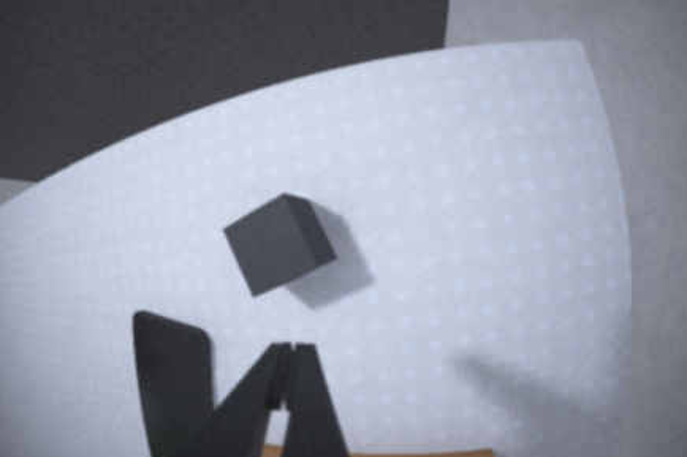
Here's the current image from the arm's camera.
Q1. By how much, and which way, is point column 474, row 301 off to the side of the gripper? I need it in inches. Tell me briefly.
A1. To be in line with point column 474, row 301, the fingertips should slide 3.4 inches right.

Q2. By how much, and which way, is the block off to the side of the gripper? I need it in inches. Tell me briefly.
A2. To be in line with the block, the fingertips should slide 0.6 inches left.

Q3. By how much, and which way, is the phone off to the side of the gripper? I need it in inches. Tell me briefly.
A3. To be in line with the phone, the fingertips should slide 4.3 inches left.

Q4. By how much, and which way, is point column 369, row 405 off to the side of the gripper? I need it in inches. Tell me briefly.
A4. To be in line with point column 369, row 405, the fingertips should slide 1.2 inches right.

